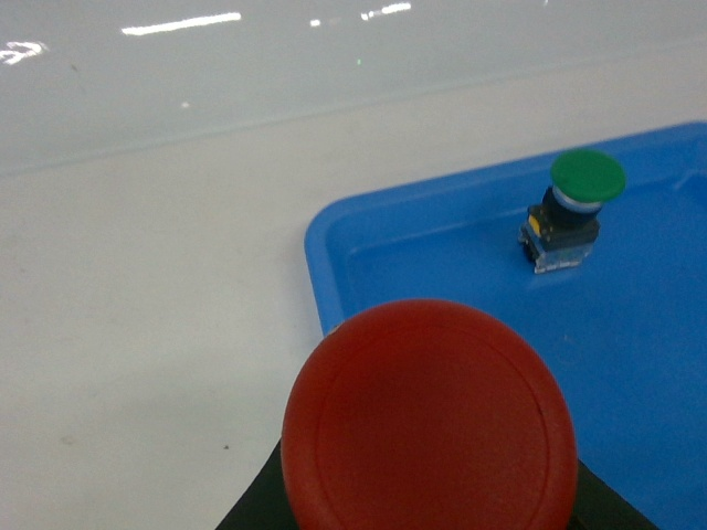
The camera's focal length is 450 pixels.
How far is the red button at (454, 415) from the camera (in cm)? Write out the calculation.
Actual size: about 4.2 cm
Opposite edges: (285, 415), (569, 415)
Apparent size = 569 - 285 = 284 px
Distance from the camera = focal length * actual size / apparent size = 450 * 4.2 / 284 = 6.7 cm
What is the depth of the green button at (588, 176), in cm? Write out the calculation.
Actual size: about 3.8 cm
Opposite edges: (551, 176), (624, 176)
Apparent size = 624 - 551 = 73 px
Distance from the camera = focal length * actual size / apparent size = 450 * 3.8 / 73 = 23.4 cm
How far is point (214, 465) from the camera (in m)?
0.24
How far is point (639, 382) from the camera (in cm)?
25.8
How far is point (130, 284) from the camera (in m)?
0.31
